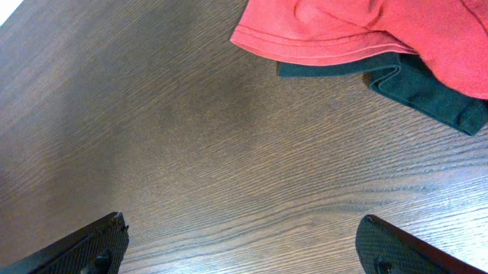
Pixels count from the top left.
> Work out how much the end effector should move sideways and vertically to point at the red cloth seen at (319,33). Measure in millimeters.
Right: 64 mm / up: 64 mm
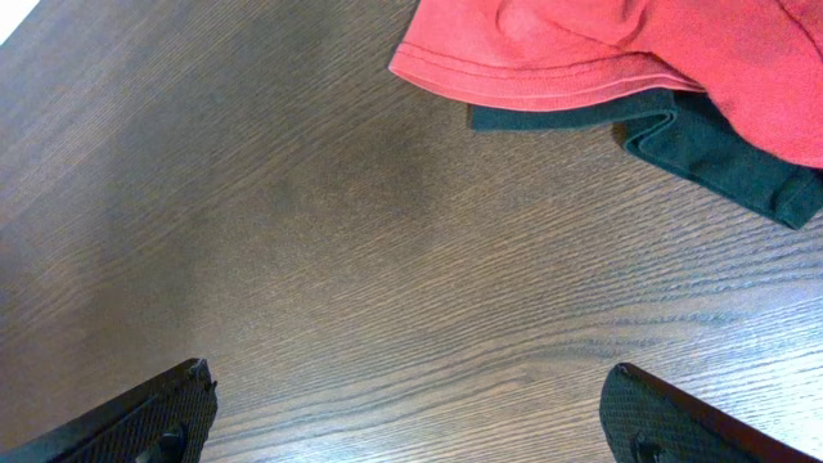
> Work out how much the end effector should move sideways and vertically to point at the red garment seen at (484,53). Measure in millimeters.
Right: 39 mm / up: 65 mm
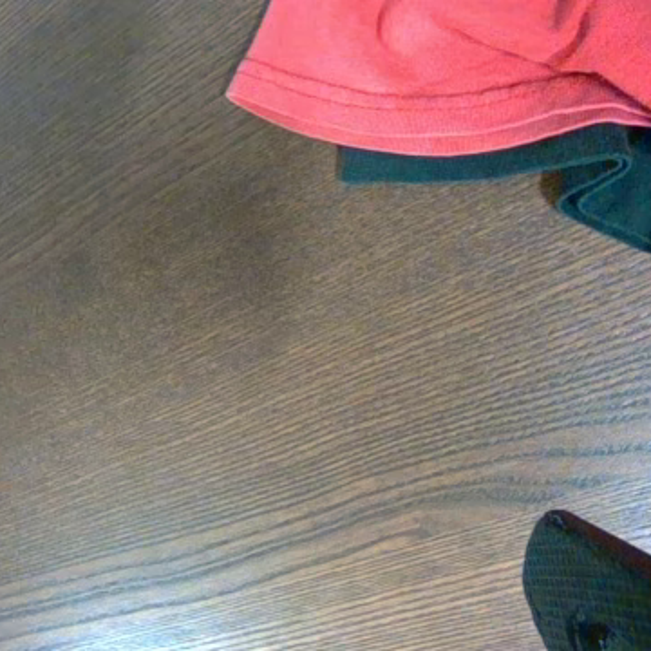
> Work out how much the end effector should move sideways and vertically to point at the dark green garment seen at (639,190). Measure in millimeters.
Right: 123 mm / up: 32 mm
